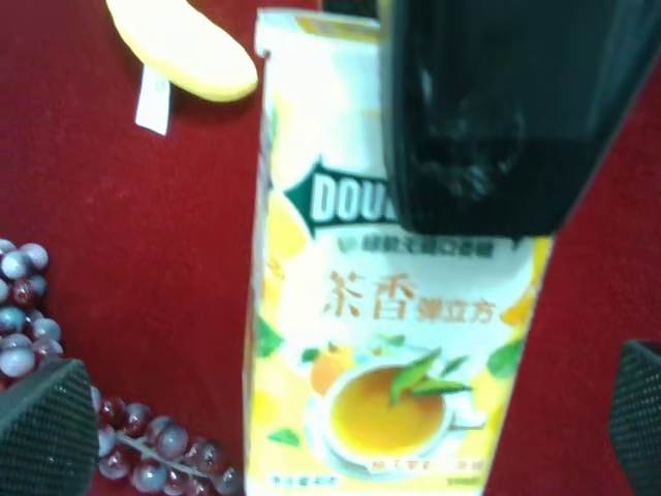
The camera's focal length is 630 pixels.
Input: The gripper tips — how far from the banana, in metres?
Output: Roughly 0.322 meters.
